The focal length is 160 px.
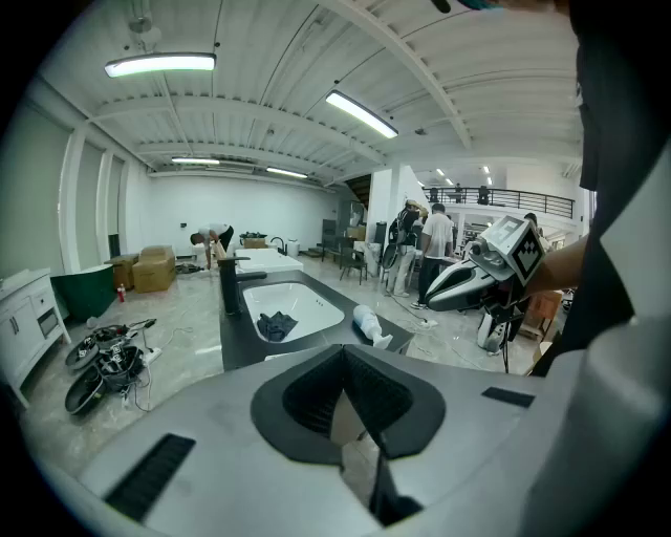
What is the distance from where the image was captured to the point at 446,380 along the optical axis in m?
0.05

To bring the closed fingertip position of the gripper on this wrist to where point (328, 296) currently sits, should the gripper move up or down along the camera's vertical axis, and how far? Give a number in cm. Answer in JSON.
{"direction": "down", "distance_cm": 6.8}

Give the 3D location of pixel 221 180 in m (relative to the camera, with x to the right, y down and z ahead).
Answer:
(-3.498, -2.604, 3.745)

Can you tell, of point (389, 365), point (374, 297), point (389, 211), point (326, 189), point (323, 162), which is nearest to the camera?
point (389, 365)

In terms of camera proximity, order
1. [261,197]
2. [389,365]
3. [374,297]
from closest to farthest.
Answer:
[389,365] → [374,297] → [261,197]

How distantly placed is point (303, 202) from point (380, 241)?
3.10 meters

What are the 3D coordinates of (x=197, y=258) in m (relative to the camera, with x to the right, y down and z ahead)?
(-4.002, -0.271, 3.615)

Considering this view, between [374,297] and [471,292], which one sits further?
[374,297]

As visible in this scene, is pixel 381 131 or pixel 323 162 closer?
pixel 381 131

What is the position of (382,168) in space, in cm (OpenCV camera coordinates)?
(100.8, -234.7, 330.6)

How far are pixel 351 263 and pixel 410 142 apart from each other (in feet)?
9.02

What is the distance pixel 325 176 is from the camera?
4.85 meters

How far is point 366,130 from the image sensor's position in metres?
2.28

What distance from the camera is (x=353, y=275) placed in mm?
3779

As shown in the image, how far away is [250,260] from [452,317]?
2995 mm

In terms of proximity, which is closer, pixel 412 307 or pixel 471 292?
pixel 471 292

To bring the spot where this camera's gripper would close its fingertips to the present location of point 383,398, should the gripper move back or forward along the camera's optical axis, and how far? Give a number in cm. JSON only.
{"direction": "back", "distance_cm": 4.4}

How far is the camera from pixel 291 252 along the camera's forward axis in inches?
200.99

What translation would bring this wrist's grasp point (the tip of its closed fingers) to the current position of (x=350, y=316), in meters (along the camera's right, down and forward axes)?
(0.031, 0.111, 0.417)

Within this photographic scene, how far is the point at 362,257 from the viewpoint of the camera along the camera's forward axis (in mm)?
3422

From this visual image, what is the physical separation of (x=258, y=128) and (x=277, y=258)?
2.57 meters

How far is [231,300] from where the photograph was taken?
44.0 centimetres

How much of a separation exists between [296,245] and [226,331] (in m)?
4.98

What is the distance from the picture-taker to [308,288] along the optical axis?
75.2 centimetres

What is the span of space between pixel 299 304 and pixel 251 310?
0.22m

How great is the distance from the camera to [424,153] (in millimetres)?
2447

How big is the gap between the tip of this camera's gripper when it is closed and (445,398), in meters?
0.07
